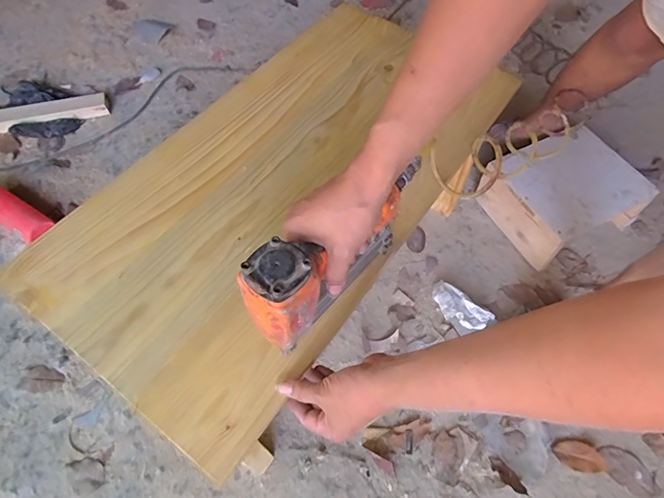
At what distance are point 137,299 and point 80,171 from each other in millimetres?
811

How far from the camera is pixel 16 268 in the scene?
0.552m

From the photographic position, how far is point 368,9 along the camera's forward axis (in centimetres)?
160.5

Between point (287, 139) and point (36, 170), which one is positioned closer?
point (287, 139)

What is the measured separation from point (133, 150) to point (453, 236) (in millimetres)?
925

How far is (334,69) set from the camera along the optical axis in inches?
30.33

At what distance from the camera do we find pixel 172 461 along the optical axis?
0.804 m

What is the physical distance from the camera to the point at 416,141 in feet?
1.184

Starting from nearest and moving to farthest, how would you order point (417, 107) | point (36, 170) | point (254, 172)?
point (417, 107) < point (254, 172) < point (36, 170)

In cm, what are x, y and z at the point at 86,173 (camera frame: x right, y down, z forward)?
(-66.8, -20.6, 115.3)

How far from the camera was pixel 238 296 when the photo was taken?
0.534 meters

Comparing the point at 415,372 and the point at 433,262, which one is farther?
the point at 433,262

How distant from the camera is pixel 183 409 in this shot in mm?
465

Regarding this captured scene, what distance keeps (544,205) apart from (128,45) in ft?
4.642

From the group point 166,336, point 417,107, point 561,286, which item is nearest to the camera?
point 417,107

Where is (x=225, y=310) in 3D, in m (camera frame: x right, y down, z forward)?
(-0.132, 0.077, 0.527)

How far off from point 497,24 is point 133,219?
50.3cm

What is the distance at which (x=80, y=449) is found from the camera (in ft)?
2.648

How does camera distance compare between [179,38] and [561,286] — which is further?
[179,38]

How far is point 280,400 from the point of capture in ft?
1.570

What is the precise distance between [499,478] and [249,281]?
71.4 cm

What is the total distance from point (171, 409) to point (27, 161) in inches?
42.20

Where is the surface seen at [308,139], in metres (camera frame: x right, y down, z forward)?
(-0.038, -0.176, 0.680)
